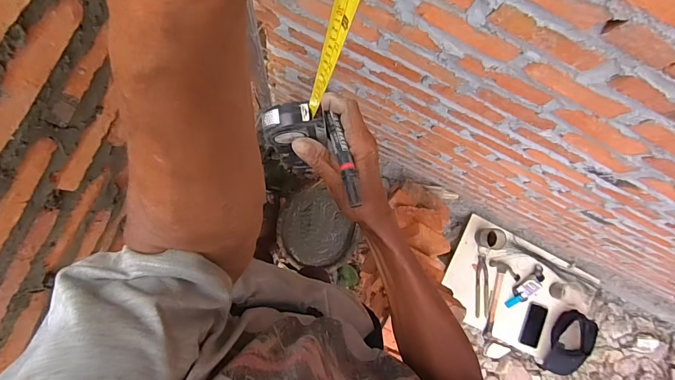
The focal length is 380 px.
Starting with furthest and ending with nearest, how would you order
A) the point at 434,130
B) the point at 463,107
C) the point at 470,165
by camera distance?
the point at 470,165
the point at 434,130
the point at 463,107

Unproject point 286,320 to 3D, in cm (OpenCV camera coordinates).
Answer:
(-5.0, 12.9, 37.8)

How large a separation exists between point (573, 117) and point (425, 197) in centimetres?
70.6

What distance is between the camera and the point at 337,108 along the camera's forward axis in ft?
1.25

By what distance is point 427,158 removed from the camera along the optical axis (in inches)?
44.82

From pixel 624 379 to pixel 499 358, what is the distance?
0.53m

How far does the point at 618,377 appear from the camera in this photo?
1.48 metres

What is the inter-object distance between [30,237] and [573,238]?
1.38 meters

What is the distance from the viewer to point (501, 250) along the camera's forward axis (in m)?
1.37

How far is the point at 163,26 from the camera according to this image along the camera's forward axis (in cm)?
8.6

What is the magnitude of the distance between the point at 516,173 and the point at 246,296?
0.74 meters

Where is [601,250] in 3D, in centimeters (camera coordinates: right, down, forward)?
(85.4, 19.5, 122.8)

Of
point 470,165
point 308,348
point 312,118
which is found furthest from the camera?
point 470,165

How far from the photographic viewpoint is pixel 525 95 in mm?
601

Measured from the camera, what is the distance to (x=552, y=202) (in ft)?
3.28

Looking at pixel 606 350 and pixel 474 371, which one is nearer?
pixel 474 371

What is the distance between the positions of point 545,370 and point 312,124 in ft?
4.94

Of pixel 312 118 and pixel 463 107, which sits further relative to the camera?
pixel 463 107

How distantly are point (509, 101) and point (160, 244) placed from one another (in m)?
0.60

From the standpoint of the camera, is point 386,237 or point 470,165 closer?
point 386,237

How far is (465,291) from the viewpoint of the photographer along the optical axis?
1.36 metres

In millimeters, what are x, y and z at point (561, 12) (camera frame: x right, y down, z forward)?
(246, -195, 416)

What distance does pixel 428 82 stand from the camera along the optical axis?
701 mm
